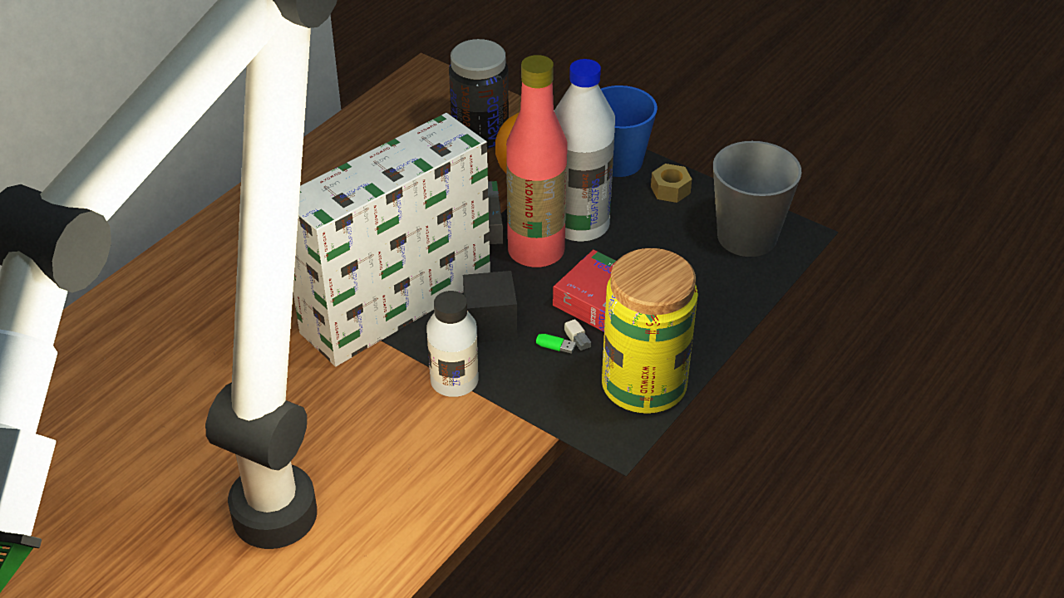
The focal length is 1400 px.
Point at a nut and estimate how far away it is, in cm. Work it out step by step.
Position in the image: (671, 183)
Endpoints: (651, 179), (691, 186)
Size in pixels = sqrt((691 - 651)^2 + (186 - 179)^2) = 41 px
Real size: about 4.3 cm
Distance from the camera = focal length * real size / size in pixels = 1400 * 4.3 / 41 = 146.8 cm
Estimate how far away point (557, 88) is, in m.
2.91
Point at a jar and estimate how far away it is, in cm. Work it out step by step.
Position in the image: (480, 87)
Endpoints: (450, 93), (508, 93)
Size in pixels = 508 - 450 = 58 px
Real size: about 6.4 cm
Distance from the camera = focal length * real size / size in pixels = 1400 * 6.4 / 58 = 154.5 cm
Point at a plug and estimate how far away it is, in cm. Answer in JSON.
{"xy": [577, 335], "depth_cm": 136.4}
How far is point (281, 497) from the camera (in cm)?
117.3
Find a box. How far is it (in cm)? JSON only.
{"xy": [390, 236], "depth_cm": 129.8}
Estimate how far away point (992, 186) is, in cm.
268.4
